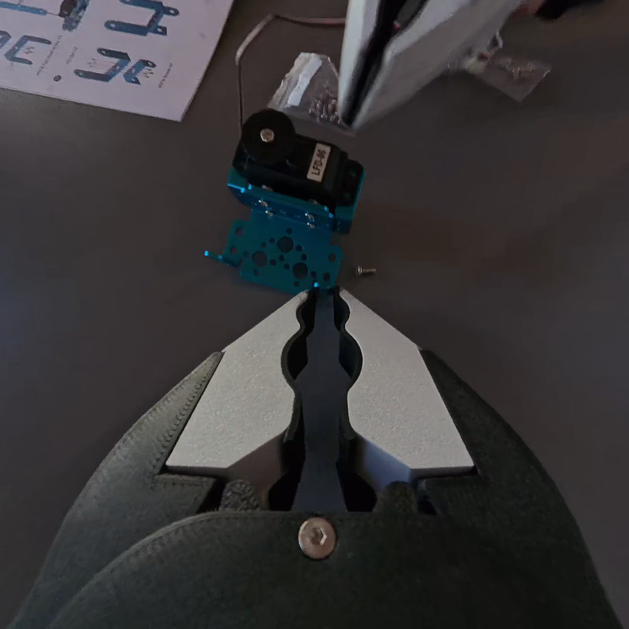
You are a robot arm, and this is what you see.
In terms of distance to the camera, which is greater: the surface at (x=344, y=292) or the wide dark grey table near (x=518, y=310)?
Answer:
wide dark grey table near (x=518, y=310)
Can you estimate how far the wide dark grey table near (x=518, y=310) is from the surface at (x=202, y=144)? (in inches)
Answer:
7.9
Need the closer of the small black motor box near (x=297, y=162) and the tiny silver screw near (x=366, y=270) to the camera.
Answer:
small black motor box
